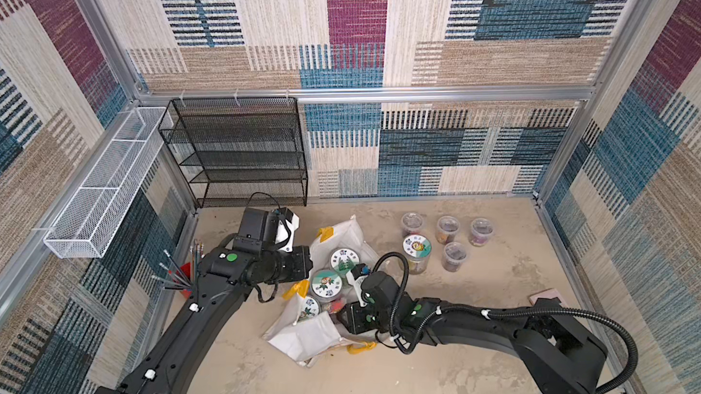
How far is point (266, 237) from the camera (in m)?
0.621
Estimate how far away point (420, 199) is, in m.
1.276
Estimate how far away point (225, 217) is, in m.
1.188
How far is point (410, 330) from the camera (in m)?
0.660
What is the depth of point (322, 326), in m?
0.775
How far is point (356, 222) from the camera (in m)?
0.848
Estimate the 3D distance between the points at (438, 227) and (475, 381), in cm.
42.8
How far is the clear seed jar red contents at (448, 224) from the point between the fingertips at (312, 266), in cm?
47.8
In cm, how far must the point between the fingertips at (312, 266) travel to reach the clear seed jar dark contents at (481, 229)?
54.8
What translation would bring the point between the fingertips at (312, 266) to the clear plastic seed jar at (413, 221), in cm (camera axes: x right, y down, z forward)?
27.1, -10.9, 30.0
